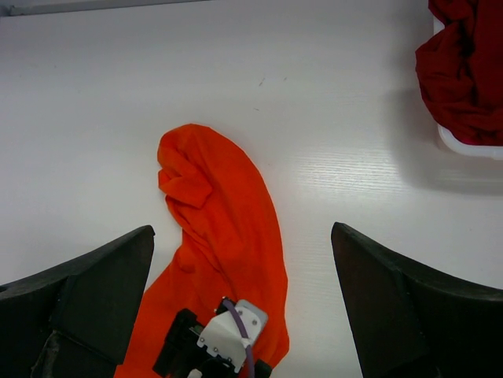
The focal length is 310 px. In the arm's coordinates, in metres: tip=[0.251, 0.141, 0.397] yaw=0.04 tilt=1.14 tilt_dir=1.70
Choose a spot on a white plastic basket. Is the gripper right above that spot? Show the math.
White plastic basket: pixel (481, 151)
Going straight down, the gripper lands at: (296, 261)
Gap right in the image ≈ 0.248 m
Gap up in the image ≈ 0.126 m
Image right, in the arm's axes = (cos(yaw), sin(yaw)) = (cos(0.04), sin(0.04)) = (0.999, 0.040)
Image up, in the arm's axes = (-sin(yaw), cos(yaw)) = (-0.040, 0.999)
Move = gap right · image right + gap up · image up = 0.248 · (0.999, 0.040) + 0.126 · (-0.040, 0.999) = (0.243, 0.136) m
Goal = tip + move = (0.251, 0.141) + (0.243, 0.136) = (0.494, 0.277) m
Length of the move = √(0.243² + 0.136²) = 0.278 m
Lined up (within 0.02 m)? 0.278 ≥ 0.02, so no
